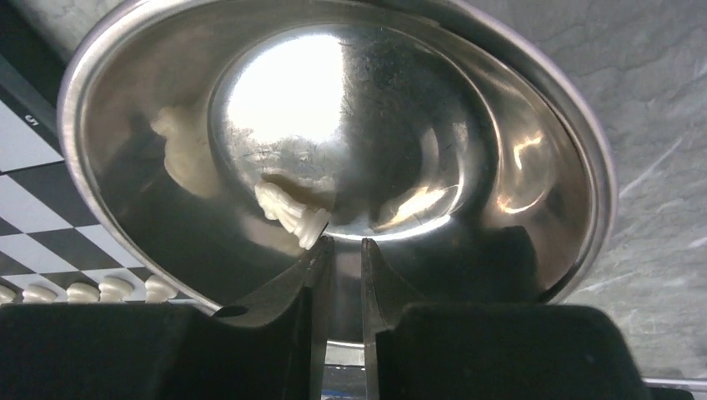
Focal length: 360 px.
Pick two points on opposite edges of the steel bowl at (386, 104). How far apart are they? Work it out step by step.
Physical span ≈ 12.7 cm
Edges: (71, 171), (612, 171)
Span in pixels = 612 - 71 = 541 px
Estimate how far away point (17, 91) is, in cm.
10.7
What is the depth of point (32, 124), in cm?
11.6
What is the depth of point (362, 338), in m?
0.145
